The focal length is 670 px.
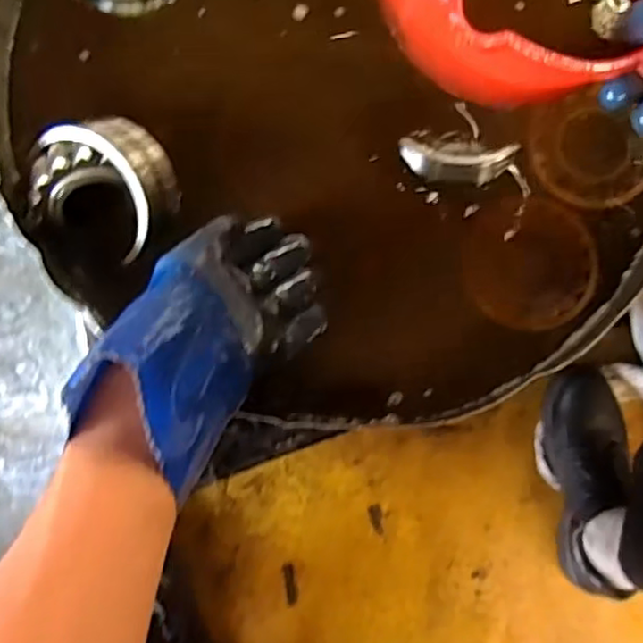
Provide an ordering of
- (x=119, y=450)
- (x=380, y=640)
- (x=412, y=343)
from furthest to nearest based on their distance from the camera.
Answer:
(x=380, y=640) → (x=412, y=343) → (x=119, y=450)

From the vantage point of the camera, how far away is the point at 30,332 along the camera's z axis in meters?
0.76

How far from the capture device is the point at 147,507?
1.220 ft

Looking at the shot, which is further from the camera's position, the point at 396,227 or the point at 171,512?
the point at 396,227

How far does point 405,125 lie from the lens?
0.56 m

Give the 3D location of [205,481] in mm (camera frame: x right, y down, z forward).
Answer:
(-145, 202, 878)

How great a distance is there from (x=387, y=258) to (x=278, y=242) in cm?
9.1

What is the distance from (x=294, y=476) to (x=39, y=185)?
1.643 ft

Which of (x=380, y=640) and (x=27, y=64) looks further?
(x=380, y=640)

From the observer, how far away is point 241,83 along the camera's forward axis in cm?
55.7

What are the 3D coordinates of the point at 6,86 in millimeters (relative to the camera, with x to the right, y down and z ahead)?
(-257, -194, 559)

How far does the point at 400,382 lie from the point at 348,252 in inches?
4.51

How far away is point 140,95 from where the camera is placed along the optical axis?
562mm

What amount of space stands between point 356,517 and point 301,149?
0.51 m

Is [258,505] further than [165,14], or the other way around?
[258,505]

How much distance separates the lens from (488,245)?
21.72 inches

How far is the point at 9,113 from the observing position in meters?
0.57

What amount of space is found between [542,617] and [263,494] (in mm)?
401

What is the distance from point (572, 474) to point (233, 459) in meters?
0.43

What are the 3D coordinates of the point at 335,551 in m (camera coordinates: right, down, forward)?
(0.020, 0.292, 0.872)

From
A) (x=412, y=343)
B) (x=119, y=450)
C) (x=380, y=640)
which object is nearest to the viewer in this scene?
(x=119, y=450)

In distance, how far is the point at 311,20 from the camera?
56.6cm

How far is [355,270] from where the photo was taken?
550 mm
